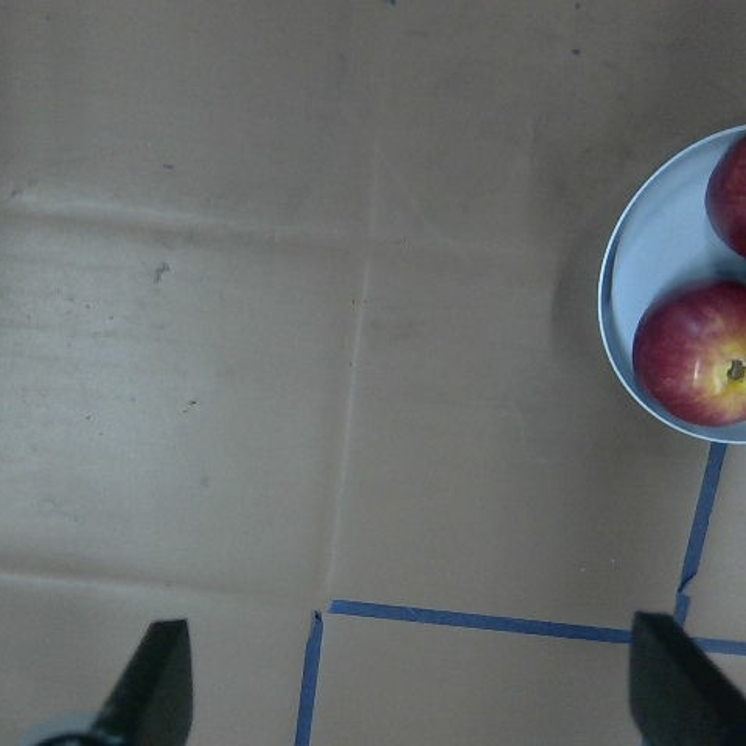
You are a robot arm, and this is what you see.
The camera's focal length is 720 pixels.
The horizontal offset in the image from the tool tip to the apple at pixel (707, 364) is 17 cm to the right.
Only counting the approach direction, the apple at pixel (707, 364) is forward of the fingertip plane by 21 cm.
